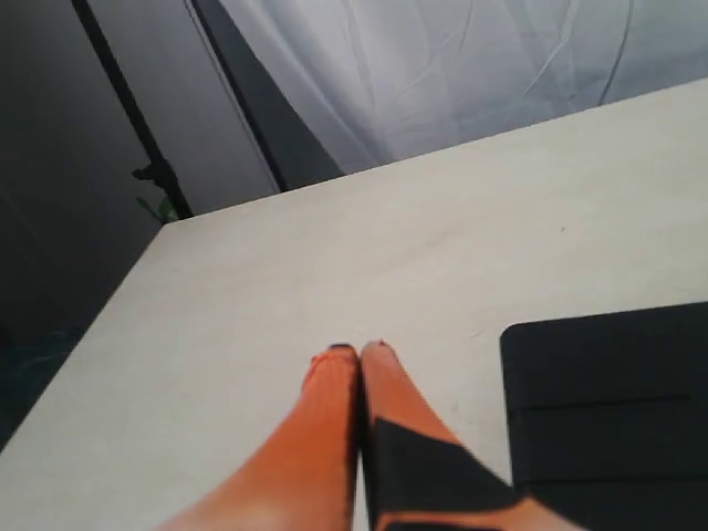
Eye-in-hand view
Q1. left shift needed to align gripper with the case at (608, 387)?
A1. no

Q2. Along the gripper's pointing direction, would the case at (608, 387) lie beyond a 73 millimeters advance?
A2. yes

